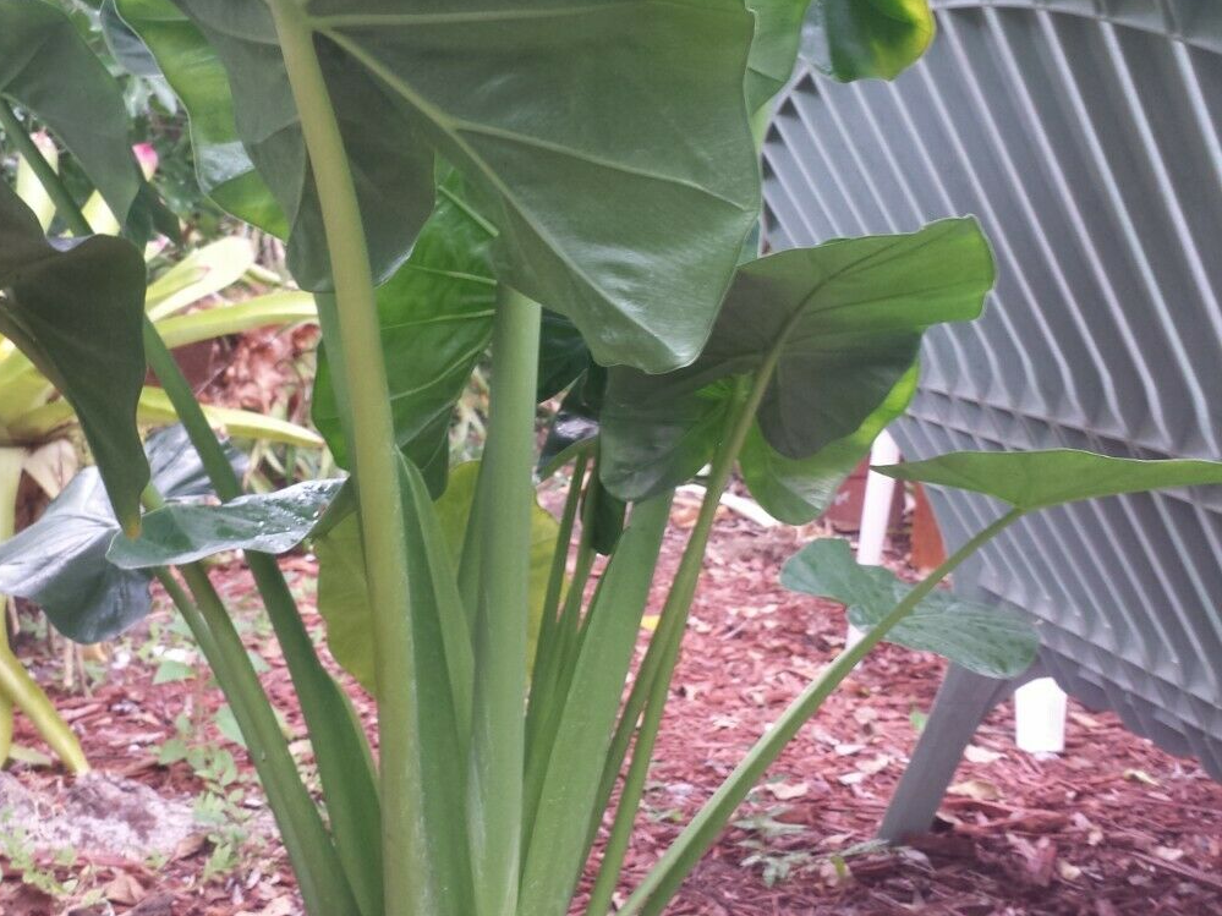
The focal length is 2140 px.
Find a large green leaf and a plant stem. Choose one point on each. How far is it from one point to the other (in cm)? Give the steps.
Large green leaf: at (807, 345), depth ~ 122.3 cm
Plant stem: at (503, 632), depth ~ 118.9 cm
Difference across the image ~ 23.7 cm
Depth difference = 122.3 - 118.9 = 3.4 cm
Straight-line distance = sqrt(difference across the image**2 + depth difference**2) = sqrt(23.7**2 + 3.4**2) = 23.9 cm
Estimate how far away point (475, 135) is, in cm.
100.8
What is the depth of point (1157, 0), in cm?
145.5
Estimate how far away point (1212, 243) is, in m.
1.515
